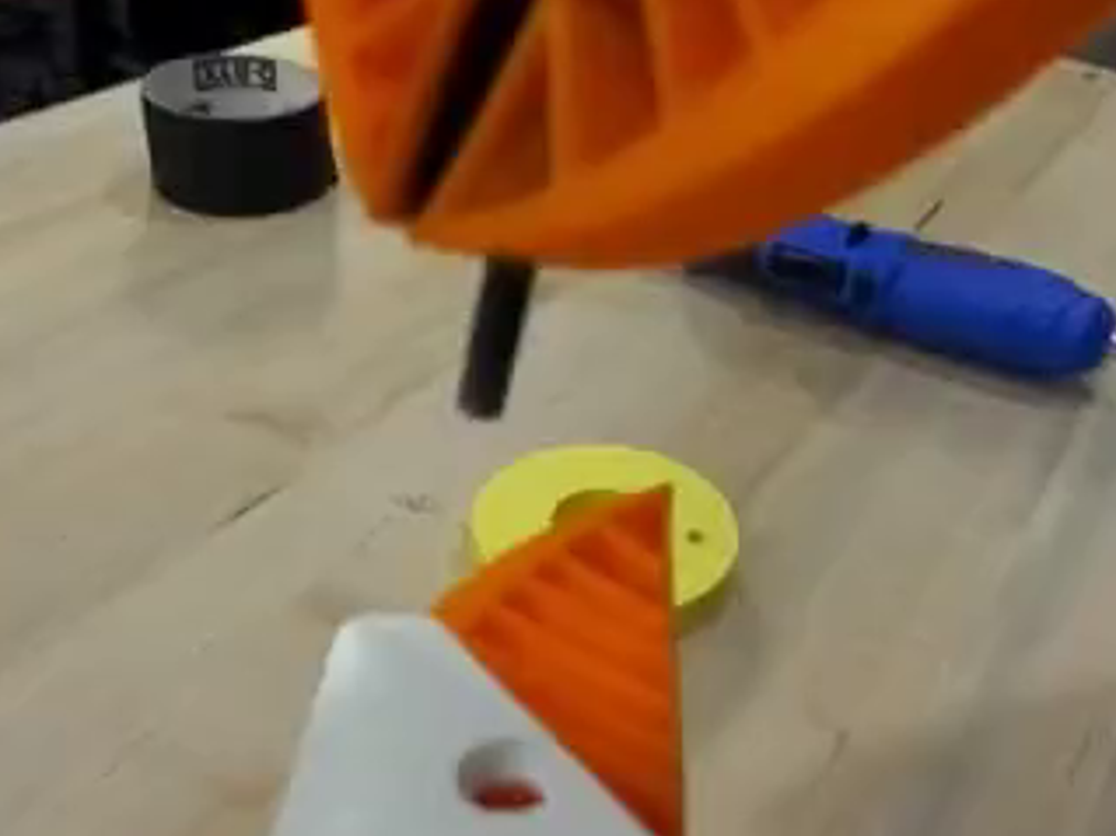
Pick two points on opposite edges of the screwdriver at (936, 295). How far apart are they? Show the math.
Physical size ≈ 4.4 cm
Edge pixels: (922, 346), (950, 249)
Size in pixels = √((950 - 922)² + (346 - 249)²) = 101 px
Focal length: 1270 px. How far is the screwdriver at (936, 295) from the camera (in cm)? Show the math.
Distance = focal length · physical size / size in pixels = 1270 · 4.4 / 101 = 55.3 cm
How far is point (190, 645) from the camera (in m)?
0.38
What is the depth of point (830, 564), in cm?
44.4
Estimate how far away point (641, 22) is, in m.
0.12
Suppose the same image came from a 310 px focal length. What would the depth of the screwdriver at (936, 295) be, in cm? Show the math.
Distance = focal length · physical size / size in pixels = 310 · 4.4 / 101 = 13.5 cm
